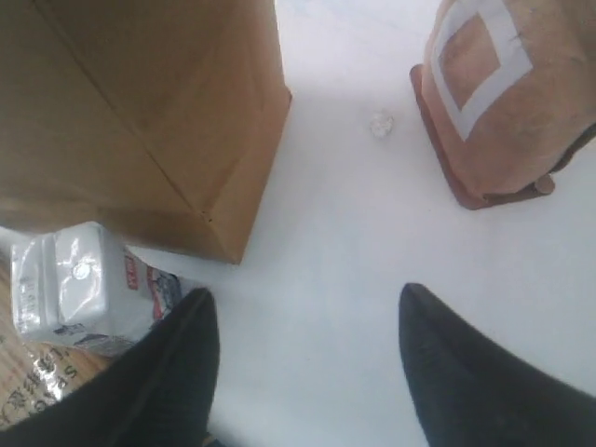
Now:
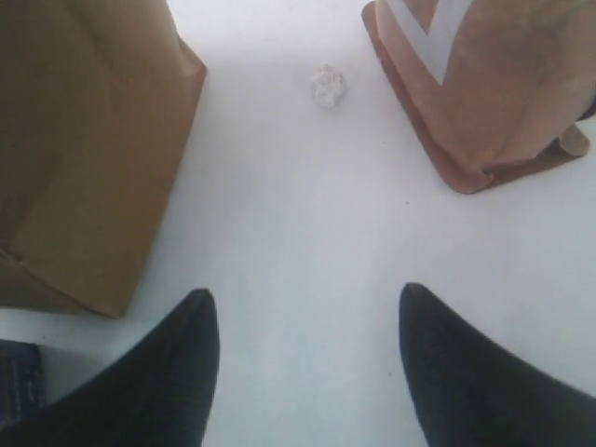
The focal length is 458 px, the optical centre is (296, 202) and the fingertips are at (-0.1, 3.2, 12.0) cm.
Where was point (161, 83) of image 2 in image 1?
[274, 112]
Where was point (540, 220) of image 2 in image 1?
[516, 232]
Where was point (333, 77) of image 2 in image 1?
[387, 119]
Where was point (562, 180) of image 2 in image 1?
[533, 208]
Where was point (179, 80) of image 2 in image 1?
[280, 108]
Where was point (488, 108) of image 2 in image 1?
[490, 161]
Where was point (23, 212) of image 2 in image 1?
[217, 194]
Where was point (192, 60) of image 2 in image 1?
[286, 92]
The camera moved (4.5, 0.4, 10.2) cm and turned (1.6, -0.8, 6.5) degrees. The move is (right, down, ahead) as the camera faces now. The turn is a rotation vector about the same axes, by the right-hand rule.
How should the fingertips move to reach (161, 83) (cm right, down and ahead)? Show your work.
Match in image 1: (274, 112)
Lens distortion: small
With the camera's turn undone = (274, 112) rotated by (-1.6, 0.8, -6.5) degrees = (271, 128)
Parallax in x = 271 − 161 = 110 px
Pixels from centre = 271 − 296 = -25 px
Depth = (focal length × move right − pixels from centre × move ahead) / parallax = (458 × 4.5 − (-25) × 10.2) / 110 = (2061 − (-255)) / 110 = 2316 / 110 = 21.1 cm
Right of the camera = (x − centre x) × depth / focal length = (161 − 296) × 21.1 / 458 = -6.2 cm
Down from the camera = (y − centre y) × depth / focal length = (83 − 202) × 21.1 / 458 = -5.5 cm
From the fingertips = (right, down, depth) − fingertips = (-6.2, -5.5, 21.1) − (-0.1, 3.2, 12.0) = (-6.1, -8.7, 9.1) cm
If I closed now, would that point be between the fingertips? no
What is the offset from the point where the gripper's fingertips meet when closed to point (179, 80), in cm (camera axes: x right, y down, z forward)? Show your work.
Match in image 1: (280, 108)
Lens distortion: small
With the camera's turn undone = (280, 108) rotated by (-1.6, 0.8, -6.5) degrees = (277, 123)
Parallax in x = 277 − 179 = 98 px
Pixels from centre = 277 − 296 = -19 px
Depth = (focal length × move right − pixels from centre × move ahead) / parallax = (458 × 4.5 − (-19) × 10.2) / 98 = (2061 − (-193.8)) / 98 = 2254.8 / 98 = 23.0 cm
Right of the camera = (x − centre x) × depth / focal length = (179 − 296) × 23.0 / 458 = -5.9 cm
Down from the camera = (y − centre y) × depth / focal length = (80 − 202) × 23.0 / 458 = -6.1 cm
From the fingertips = (right, down, depth) − fingertips = (-5.9, -6.1, 23.0) − (-0.1, 3.2, 12.0) = (-5.8, -9.3, 11.0) cm
If I closed now, would that point be between the fingertips? no
